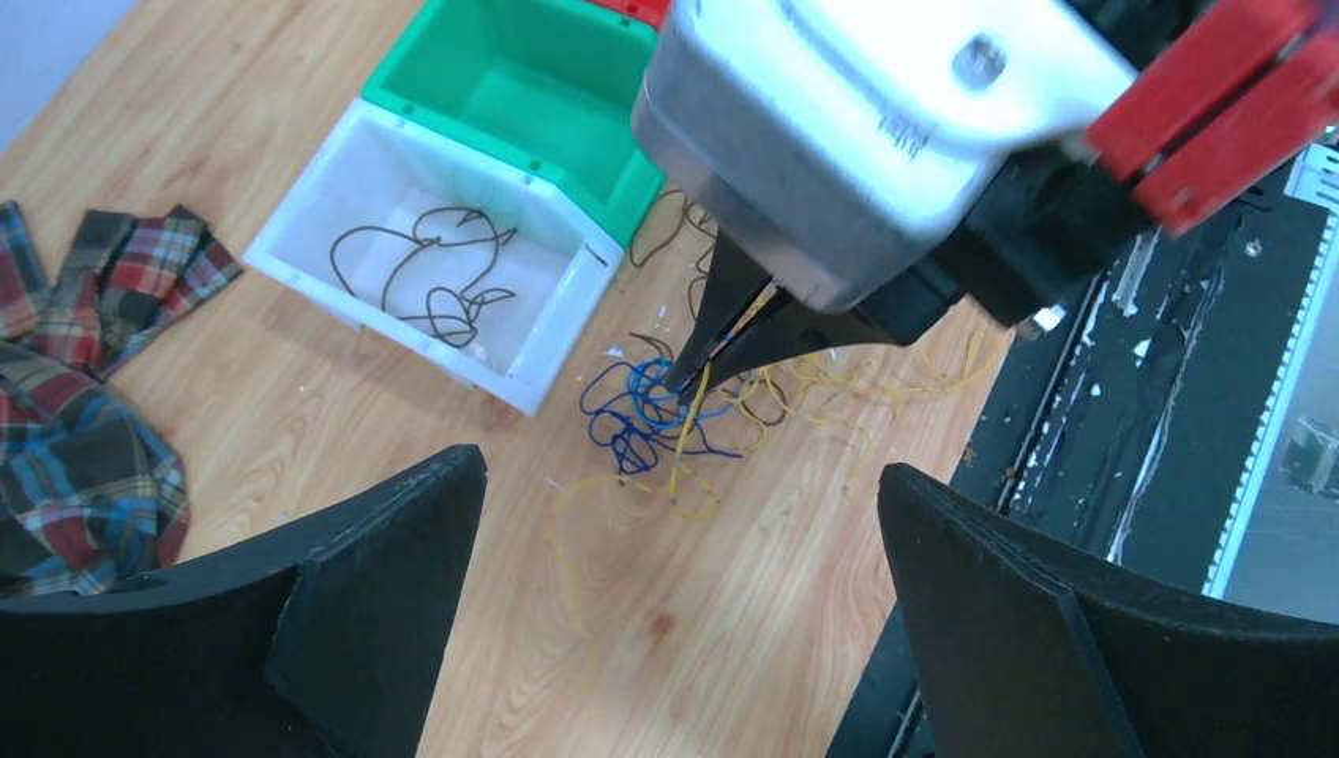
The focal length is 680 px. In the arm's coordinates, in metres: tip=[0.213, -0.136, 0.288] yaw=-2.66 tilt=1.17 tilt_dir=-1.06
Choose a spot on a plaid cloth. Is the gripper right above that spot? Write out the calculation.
Plaid cloth: at (95, 517)
Spot straight below the gripper: (707, 548)
Error right in the image ≈ -0.363 m
Error up in the image ≈ 0.008 m
Image right, in the arm's axes = (cos(yaw), sin(yaw)) = (cos(-2.66), sin(-2.66)) = (-0.886, -0.463)
Image up, in the arm's axes = (-sin(yaw), cos(yaw)) = (0.463, -0.886)
Move = error right · image right + error up · image up = -0.363 · (-0.886, -0.463) + 0.008 · (0.463, -0.886) = (0.325, 0.161) m
Goal = tip + move = (0.213, -0.136) + (0.325, 0.161) = (0.538, 0.025) m
Distance to move = √(0.325² + 0.161²) = 0.363 m
Lined up (within 0.02 m)? 0.363 ≥ 0.02, so no
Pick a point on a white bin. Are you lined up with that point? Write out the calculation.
White bin: at (387, 172)
Spot straight below the gripper: (707, 548)
Error right in the image ≈ -0.212 m
Error up in the image ≈ 0.234 m
Image right, in the arm's axes = (cos(yaw), sin(yaw)) = (cos(-2.66), sin(-2.66)) = (-0.886, -0.463)
Image up, in the arm's axes = (-sin(yaw), cos(yaw)) = (0.463, -0.886)
Move = error right · image right + error up · image up = -0.212 · (-0.886, -0.463) + 0.234 · (0.463, -0.886) = (0.296, -0.109) m
Goal = tip + move = (0.213, -0.136) + (0.296, -0.109) = (0.509, -0.245) m
Distance to move = √(0.296² + (-0.109)²) = 0.315 m
Lined up (within 0.02 m)? 0.315 ≥ 0.02, so no
